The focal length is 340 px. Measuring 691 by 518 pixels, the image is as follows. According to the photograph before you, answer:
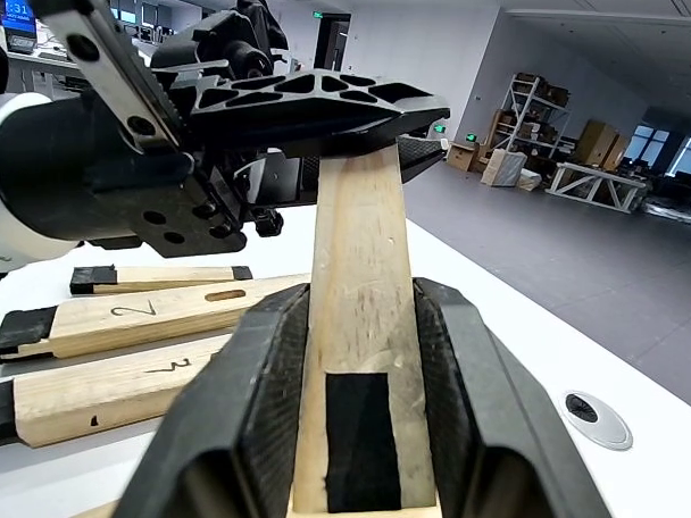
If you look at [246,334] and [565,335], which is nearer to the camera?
[246,334]

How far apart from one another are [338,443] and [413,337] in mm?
32

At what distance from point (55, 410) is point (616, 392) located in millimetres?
437

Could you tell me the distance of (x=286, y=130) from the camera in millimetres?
120

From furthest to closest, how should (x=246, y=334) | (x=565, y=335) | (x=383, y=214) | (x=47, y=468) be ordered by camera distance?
(x=565, y=335) > (x=47, y=468) > (x=383, y=214) > (x=246, y=334)

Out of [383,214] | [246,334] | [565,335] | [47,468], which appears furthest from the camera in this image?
[565,335]

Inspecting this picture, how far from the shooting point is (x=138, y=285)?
299 mm

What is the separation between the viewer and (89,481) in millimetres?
169

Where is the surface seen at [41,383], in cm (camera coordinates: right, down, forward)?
(-16.6, 6.8, 18.9)

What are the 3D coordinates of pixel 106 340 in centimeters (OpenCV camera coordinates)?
(-16.5, 5.6, 24.0)

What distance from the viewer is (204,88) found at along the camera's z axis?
12.4 cm

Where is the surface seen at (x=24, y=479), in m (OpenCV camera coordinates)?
(-0.156, 0.107, 0.163)

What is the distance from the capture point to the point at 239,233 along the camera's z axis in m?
0.149

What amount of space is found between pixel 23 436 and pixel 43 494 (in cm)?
3.2

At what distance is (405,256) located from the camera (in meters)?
0.106

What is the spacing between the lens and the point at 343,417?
0.081 meters

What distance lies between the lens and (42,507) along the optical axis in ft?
0.508

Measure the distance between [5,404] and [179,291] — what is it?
5.15 inches

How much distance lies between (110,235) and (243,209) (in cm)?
5.6

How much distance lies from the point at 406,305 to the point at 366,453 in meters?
0.039

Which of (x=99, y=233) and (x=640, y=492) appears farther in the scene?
(x=640, y=492)

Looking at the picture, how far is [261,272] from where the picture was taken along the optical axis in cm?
38.7

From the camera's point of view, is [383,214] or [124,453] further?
[124,453]
